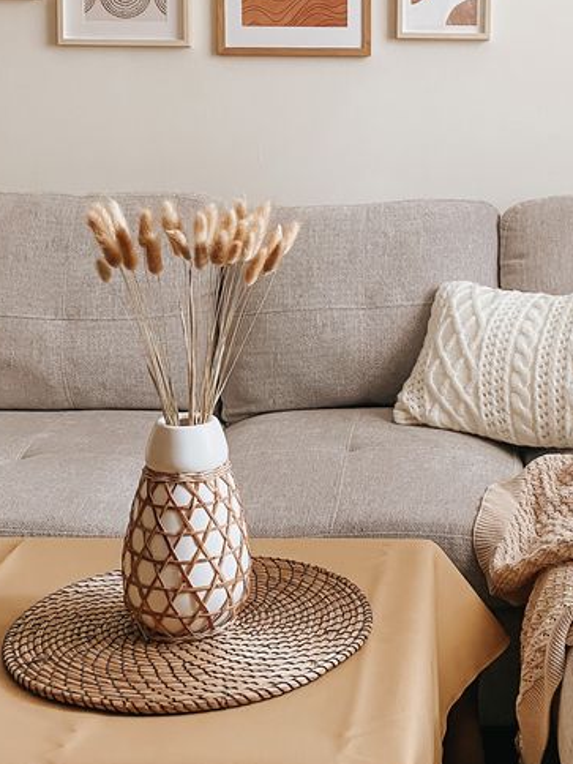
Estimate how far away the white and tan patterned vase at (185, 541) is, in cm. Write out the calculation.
Endpoints: (187, 419), (185, 638)
True size ≈ 22.4 cm
Size in pixels = √((187 - 185)² + (638 - 419)²) = 219 px
Focal length ≈ 1300 px
Depth = focal length × true size / size in pixels = 1300 × 22.4 / 219 = 133.0 cm
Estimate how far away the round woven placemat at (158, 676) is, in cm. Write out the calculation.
Endpoints: (0, 660), (372, 618)
True size ≈ 38.3 cm
Size in pixels = √((372 - 0)² + (660 - 618)²) = 374 px
Depth = focal length × true size / size in pixels = 1300 × 38.3 / 374 = 133.1 cm
